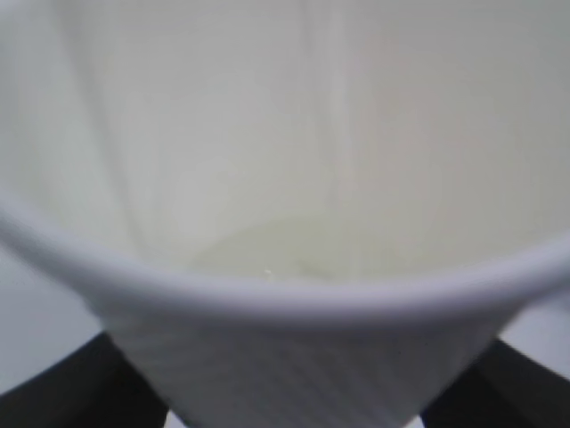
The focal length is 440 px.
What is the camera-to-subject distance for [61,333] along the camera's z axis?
356 mm

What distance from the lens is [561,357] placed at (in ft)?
1.026

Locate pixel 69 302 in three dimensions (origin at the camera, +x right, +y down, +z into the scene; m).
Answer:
(-0.185, 0.089, 0.380)

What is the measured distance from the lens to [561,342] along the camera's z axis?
0.321m

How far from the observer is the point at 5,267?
1.354 feet

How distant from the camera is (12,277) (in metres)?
0.404

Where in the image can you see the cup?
[295,347]

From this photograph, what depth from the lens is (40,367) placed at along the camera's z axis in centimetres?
33.4

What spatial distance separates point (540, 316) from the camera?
34.0 cm

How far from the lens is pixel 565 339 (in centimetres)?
32.3

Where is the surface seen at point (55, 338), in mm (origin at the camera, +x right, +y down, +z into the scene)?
(-183, 111, 352)
